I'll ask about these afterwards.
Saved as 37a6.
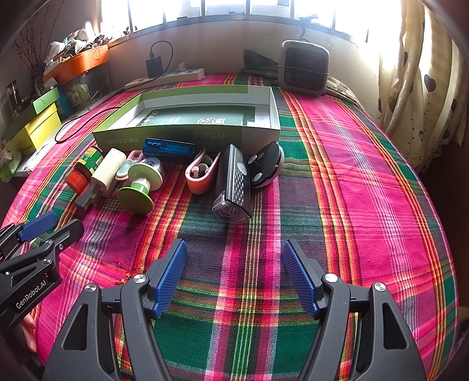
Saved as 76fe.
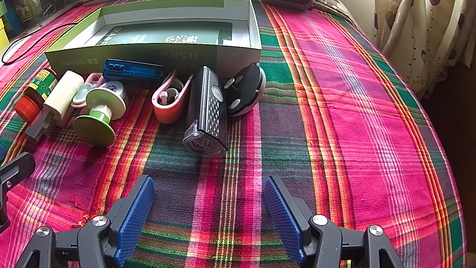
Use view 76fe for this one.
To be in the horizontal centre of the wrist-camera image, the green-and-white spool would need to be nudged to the right.
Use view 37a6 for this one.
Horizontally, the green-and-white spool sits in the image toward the left.
